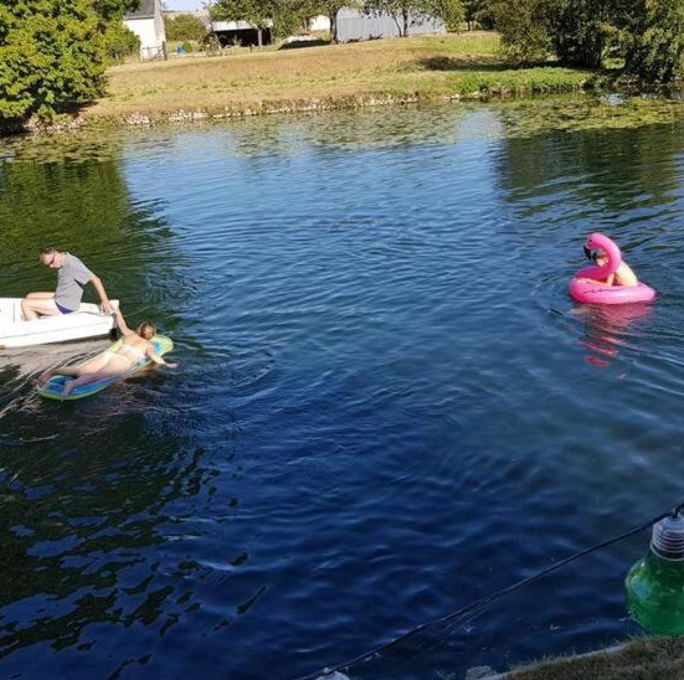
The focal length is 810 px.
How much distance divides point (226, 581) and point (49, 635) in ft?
5.34

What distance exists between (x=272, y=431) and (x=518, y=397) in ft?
10.7

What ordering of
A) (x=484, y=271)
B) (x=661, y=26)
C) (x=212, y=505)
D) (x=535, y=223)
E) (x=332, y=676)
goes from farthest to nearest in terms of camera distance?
1. (x=661, y=26)
2. (x=535, y=223)
3. (x=484, y=271)
4. (x=212, y=505)
5. (x=332, y=676)

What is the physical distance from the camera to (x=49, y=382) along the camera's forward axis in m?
12.0

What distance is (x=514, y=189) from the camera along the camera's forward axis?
895 inches

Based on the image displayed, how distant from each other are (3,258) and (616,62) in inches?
1696

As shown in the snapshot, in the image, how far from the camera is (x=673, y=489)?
27.5ft

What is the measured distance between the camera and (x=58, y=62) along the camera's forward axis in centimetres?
4299

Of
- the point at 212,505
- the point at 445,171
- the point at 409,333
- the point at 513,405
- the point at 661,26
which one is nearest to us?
the point at 212,505

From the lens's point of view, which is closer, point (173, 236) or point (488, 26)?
point (173, 236)

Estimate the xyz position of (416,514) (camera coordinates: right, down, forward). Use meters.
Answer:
(0.76, 1.79, 8.38)

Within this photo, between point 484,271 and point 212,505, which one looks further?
point 484,271

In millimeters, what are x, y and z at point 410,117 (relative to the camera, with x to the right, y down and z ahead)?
(3325, -10873, 39300)

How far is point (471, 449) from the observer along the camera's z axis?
9518 millimetres

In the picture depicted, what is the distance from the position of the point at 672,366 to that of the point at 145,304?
975 cm

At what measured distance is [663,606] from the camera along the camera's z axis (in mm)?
4032

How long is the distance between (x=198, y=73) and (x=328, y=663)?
5508 centimetres

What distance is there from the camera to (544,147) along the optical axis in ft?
93.9

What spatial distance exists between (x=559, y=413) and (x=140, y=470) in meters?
5.21

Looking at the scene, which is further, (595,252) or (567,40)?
(567,40)

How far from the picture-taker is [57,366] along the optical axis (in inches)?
523

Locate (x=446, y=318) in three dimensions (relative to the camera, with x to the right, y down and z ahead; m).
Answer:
(1.77, -0.37, 13.82)

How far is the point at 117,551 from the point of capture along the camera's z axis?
822cm
